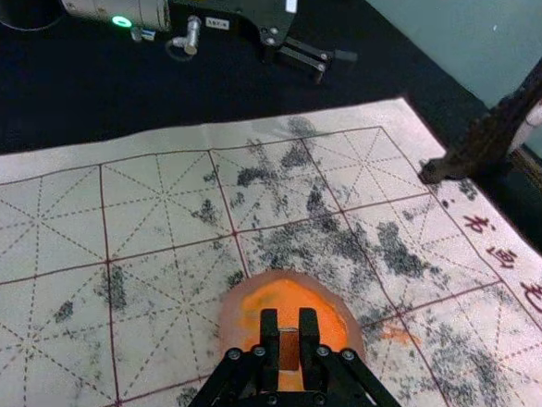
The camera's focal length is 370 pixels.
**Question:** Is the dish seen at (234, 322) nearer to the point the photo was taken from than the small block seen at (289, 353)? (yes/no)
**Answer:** no

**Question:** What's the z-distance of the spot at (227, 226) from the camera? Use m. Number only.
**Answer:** 0.301

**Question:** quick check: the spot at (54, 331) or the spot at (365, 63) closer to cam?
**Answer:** spot at (54, 331)

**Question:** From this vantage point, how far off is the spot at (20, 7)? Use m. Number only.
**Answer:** 0.270

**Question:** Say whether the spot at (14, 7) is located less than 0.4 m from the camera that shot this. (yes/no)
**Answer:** yes

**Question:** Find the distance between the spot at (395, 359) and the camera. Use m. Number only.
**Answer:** 0.247

